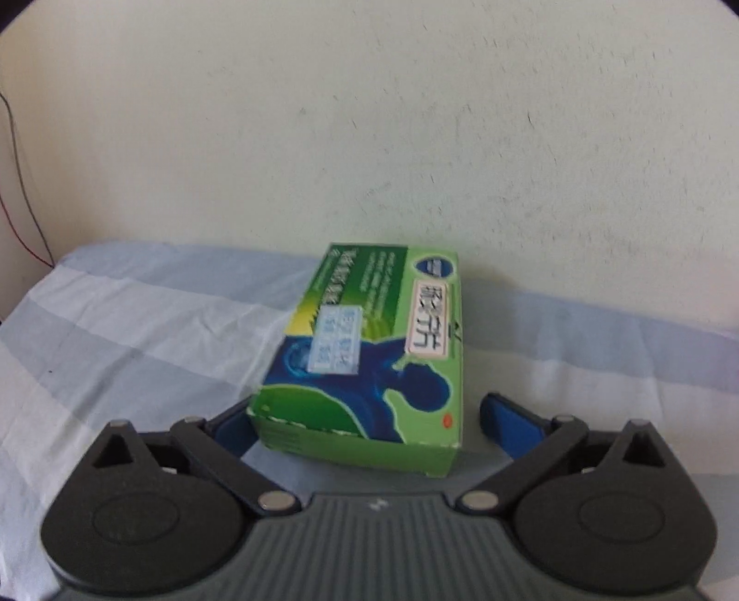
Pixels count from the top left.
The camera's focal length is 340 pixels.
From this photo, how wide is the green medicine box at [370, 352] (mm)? 78mm
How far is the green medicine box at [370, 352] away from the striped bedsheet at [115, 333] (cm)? 19.3cm
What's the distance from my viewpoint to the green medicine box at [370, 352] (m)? 0.143m
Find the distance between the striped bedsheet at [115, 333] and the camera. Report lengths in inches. 7.6in
